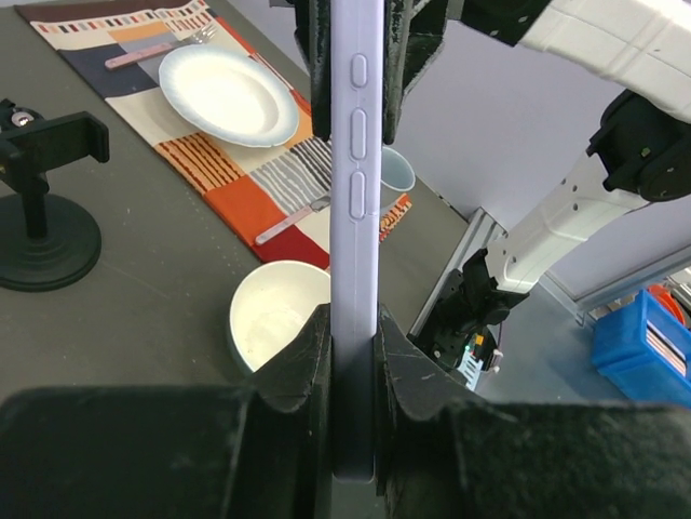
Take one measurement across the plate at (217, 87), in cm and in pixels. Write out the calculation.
Actual size ≈ 20.9 cm
Edge pixels: (162, 62), (296, 129)
Size in the image = sqrt((296 - 162)^2 + (129 - 62)^2) = 150 px
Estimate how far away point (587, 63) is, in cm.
28.3
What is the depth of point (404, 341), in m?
0.11
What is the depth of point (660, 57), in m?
0.28
